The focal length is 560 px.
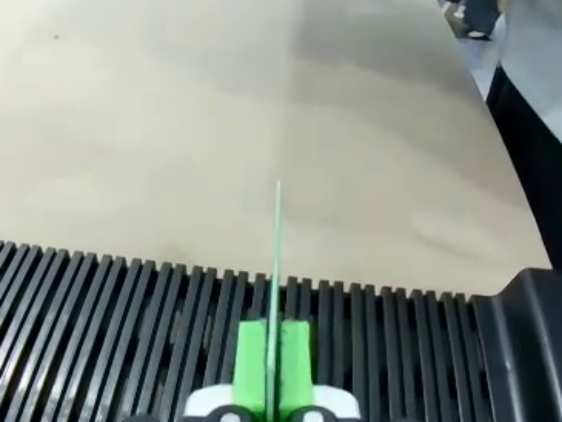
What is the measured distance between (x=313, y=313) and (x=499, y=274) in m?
0.123

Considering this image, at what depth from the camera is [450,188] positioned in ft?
1.192

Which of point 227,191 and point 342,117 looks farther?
point 342,117

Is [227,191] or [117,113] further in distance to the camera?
[117,113]

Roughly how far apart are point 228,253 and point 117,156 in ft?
0.388

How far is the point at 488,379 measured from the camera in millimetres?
230

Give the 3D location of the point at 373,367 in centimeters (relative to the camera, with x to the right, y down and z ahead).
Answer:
(4.1, 6.8, 23.4)

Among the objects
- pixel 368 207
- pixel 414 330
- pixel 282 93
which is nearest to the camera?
pixel 414 330

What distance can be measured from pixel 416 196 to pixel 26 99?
0.316m

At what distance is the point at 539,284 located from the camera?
0.246 m

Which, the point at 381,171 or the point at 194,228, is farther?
the point at 381,171

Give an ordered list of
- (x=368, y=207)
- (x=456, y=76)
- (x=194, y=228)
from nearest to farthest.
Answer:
(x=194, y=228) → (x=368, y=207) → (x=456, y=76)

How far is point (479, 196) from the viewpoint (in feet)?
1.183

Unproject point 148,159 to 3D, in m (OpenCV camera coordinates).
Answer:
(-0.089, -0.035, 0.363)

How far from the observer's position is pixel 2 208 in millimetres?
319

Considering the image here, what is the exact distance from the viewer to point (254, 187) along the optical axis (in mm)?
349

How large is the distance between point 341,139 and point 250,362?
0.945 feet

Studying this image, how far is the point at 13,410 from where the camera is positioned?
0.665 feet

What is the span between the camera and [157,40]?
50.1cm

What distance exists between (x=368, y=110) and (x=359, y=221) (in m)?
0.131

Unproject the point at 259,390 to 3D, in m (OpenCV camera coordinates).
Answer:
(-0.005, 0.040, 0.118)

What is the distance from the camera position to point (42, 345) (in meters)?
0.227

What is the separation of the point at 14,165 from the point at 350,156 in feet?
0.770
